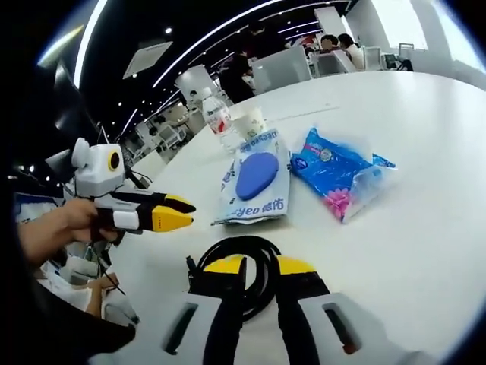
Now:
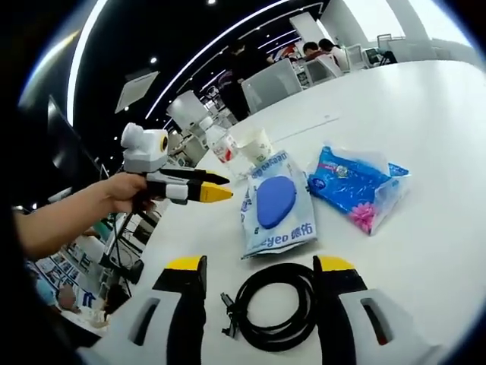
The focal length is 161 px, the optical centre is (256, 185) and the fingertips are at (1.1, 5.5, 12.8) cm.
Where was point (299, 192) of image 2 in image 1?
[281, 169]
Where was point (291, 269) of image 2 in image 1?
[255, 242]
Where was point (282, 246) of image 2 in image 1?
[251, 217]
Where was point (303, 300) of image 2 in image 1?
[260, 274]
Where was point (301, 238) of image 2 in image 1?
[270, 212]
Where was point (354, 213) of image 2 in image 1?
[329, 197]
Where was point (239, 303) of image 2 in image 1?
[200, 268]
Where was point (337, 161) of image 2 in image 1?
[322, 143]
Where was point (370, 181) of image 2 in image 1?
[353, 168]
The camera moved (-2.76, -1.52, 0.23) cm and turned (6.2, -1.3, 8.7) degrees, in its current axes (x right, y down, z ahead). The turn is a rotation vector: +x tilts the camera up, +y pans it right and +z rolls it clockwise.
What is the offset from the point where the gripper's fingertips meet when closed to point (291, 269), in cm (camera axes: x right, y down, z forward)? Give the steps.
Match in image 1: (255, 242)
Lens distortion: too large to triangulate
Depth ≈ 17.2 cm
Right of the camera ≈ 4.3 cm
Down from the camera ≈ 10.1 cm
From the fingertips = (right, down, depth) − fingertips = (4.3, 10.1, 17.2) − (1.1, 5.5, 12.8) = (3.2, 4.6, 4.4) cm
Between the fingers? no
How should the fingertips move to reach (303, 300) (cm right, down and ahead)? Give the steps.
Match in image 1: (260, 274)
Lens distortion: too large to triangulate
Depth ≈ 13.6 cm
Right of the camera ≈ 5.0 cm
Down from the camera ≈ 12.5 cm
From the fingertips = (right, down, depth) − fingertips = (5.0, 12.5, 13.6) − (1.1, 5.5, 12.8) = (3.9, 7.0, 0.8) cm
Between the fingers? no
